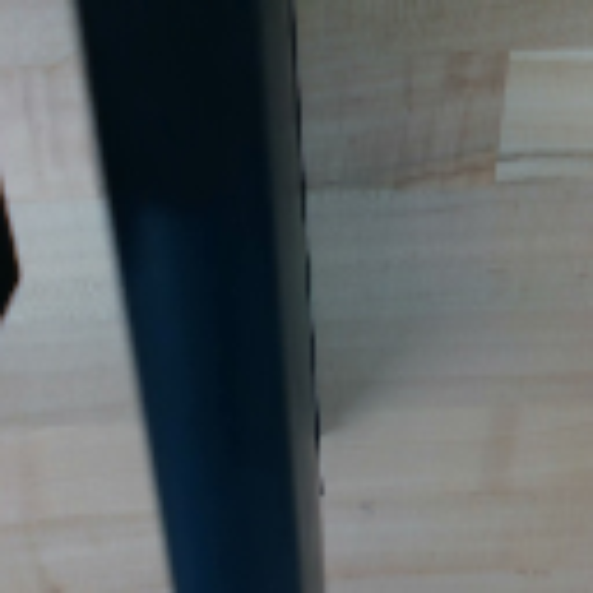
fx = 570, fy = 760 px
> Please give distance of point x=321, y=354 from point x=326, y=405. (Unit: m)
0.018
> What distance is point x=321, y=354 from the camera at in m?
0.224
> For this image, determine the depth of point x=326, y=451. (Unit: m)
0.240
